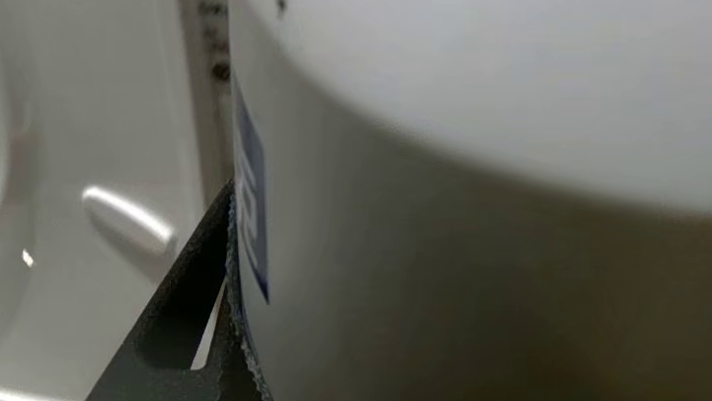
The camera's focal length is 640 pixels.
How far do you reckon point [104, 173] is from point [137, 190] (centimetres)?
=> 1.5
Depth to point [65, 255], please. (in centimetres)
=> 29.0
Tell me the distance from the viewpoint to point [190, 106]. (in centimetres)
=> 24.6
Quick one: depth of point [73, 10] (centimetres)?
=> 22.6
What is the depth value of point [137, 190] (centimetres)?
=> 26.9
